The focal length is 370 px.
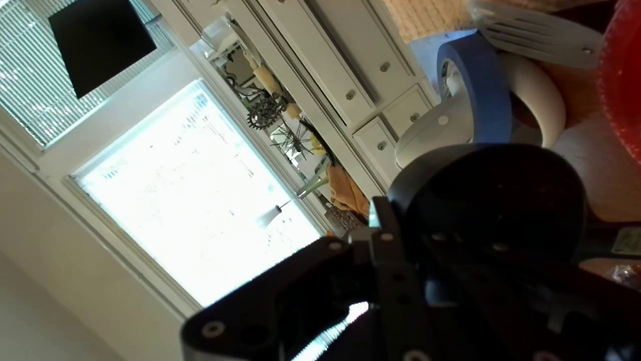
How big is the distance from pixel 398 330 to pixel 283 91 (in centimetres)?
155.8

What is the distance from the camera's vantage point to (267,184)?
197.4 centimetres

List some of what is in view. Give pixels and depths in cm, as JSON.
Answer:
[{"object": "pot", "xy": [493, 200], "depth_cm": 18.0}]

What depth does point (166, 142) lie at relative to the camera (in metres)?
1.821

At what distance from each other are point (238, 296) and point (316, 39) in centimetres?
141.3

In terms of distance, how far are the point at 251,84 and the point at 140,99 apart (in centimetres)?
52.6

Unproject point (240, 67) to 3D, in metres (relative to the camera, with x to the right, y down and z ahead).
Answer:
(-0.434, -0.593, 1.909)

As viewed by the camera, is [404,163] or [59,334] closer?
[404,163]

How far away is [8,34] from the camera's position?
1600 millimetres

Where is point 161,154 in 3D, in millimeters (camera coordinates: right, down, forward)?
(-807, -136, 1830)

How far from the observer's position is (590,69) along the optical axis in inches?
9.62

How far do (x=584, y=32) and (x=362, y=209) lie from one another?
1499mm

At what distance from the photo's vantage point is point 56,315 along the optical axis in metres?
1.755

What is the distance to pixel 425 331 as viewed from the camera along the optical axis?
7.5 cm

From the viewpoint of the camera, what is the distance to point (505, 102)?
0.921 ft

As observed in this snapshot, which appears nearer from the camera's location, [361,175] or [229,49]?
[361,175]

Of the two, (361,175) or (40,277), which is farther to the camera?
(40,277)

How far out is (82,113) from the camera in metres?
1.723
